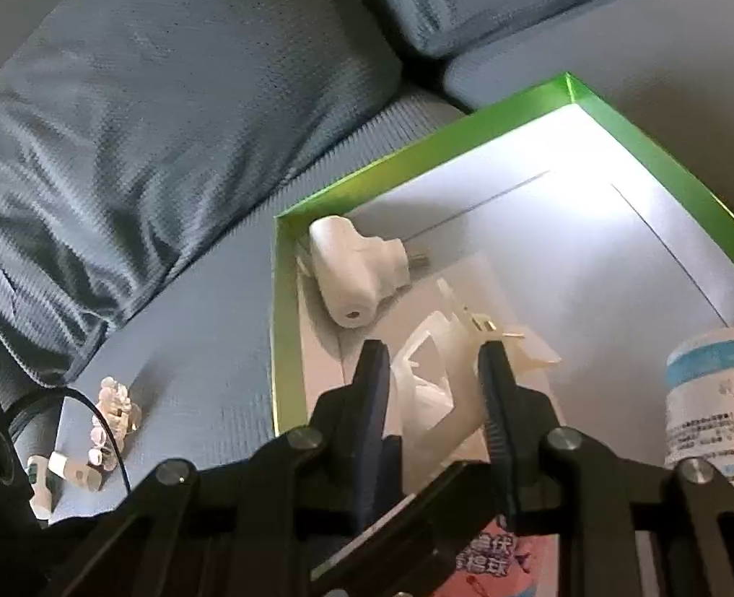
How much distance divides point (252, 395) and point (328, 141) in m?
0.26

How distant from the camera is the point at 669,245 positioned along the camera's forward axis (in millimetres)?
184

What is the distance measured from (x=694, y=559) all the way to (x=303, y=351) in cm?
19.0

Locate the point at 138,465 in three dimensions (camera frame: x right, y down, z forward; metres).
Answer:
(-0.201, 0.148, 0.332)

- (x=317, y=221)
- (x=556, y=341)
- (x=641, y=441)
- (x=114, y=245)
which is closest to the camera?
(x=641, y=441)

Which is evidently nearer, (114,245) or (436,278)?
(436,278)

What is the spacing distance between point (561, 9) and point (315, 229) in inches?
15.16

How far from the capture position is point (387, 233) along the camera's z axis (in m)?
0.28

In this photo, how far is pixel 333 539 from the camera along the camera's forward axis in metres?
0.07

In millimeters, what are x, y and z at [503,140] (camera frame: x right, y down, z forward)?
(78, -92, 239)

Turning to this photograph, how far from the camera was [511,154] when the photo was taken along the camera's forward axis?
245 millimetres

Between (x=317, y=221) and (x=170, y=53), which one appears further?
(x=170, y=53)

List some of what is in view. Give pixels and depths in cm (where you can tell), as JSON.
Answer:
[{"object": "white adapter", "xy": [354, 268], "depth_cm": 24.2}, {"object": "clear plastic case", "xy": [434, 393]}, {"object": "grey-blue sectional sofa", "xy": [684, 32], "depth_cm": 27.5}]

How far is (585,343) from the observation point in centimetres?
19.2

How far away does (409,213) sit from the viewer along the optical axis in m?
0.27

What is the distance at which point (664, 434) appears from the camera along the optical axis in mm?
151

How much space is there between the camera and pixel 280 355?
0.656 ft

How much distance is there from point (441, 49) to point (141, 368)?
456 millimetres
